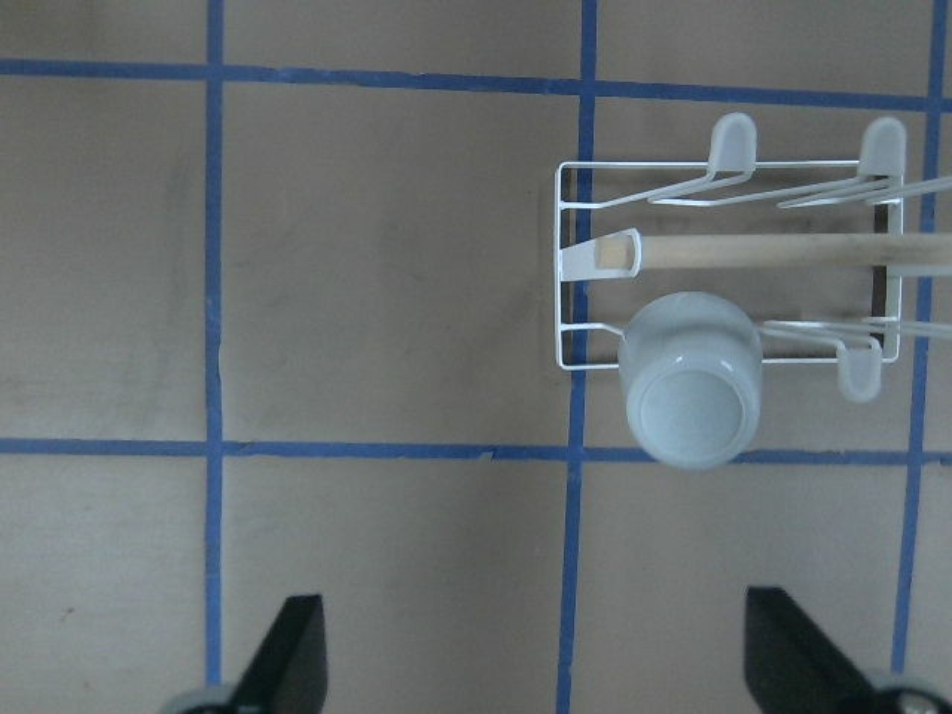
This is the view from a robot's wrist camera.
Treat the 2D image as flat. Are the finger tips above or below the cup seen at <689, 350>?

The finger tips appear below the cup seen at <689, 350> in the 2D image.

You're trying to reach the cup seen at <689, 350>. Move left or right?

Right, no doubt.

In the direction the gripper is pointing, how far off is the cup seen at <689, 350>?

Roughly 153 mm.

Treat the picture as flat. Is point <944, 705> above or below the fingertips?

Point <944, 705> appears below the fingertips in the picture.

